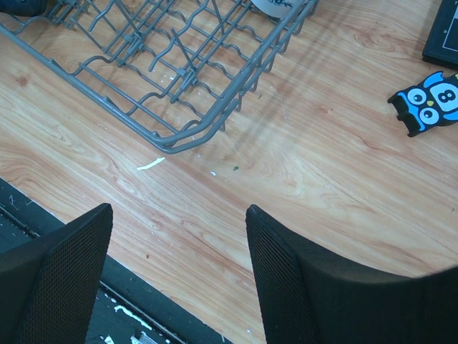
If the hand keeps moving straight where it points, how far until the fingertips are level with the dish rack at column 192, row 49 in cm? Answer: Looks like 27.1 centimetres.
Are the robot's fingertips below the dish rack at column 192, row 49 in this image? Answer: Yes.
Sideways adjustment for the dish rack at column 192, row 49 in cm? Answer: About 0.7 centimetres to the right, I think.
